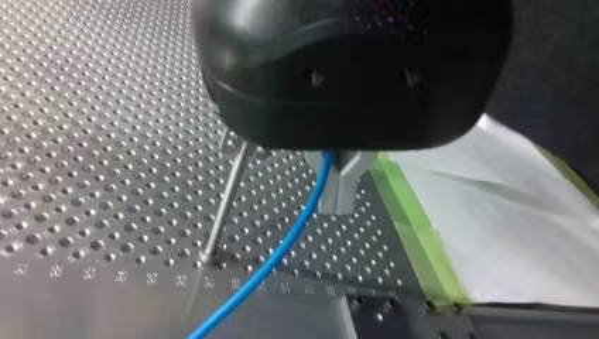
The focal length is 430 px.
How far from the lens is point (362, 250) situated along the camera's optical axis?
1.321 ft

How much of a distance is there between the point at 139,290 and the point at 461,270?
0.304 m

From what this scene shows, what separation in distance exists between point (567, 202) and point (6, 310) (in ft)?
2.334

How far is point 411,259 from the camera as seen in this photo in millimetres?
418

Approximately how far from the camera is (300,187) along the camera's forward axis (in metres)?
0.443

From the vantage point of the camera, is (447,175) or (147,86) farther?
(447,175)

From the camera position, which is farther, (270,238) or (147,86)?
(147,86)

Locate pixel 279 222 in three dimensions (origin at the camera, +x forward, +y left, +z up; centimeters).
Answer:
(39.1, 2.3, -3.6)

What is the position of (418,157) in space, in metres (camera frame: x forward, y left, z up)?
(0.593, -0.158, 0.035)

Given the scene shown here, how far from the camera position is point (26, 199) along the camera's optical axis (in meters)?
0.316

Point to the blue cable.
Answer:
(297, 228)

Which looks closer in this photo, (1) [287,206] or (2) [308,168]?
(1) [287,206]

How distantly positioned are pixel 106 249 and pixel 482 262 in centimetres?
36.4

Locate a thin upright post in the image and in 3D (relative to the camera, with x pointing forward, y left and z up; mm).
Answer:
(229, 198), at (299, 52, -11)

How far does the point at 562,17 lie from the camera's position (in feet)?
2.417

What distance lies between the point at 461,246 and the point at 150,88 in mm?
384

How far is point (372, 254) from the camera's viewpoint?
0.402m

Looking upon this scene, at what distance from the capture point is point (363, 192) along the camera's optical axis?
47.4cm

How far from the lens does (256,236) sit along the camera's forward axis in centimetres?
36.8
